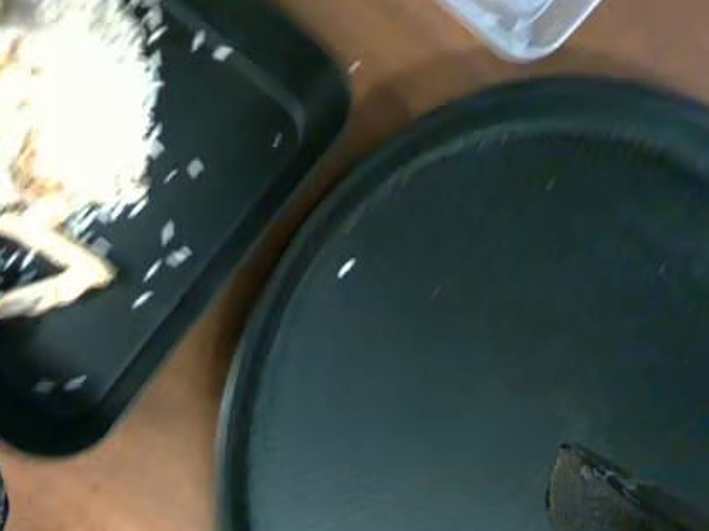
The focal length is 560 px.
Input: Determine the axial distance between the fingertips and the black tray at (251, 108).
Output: 0.188 m in the pointing direction.
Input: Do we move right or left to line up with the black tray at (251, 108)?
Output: For the black tray at (251, 108), it's left.
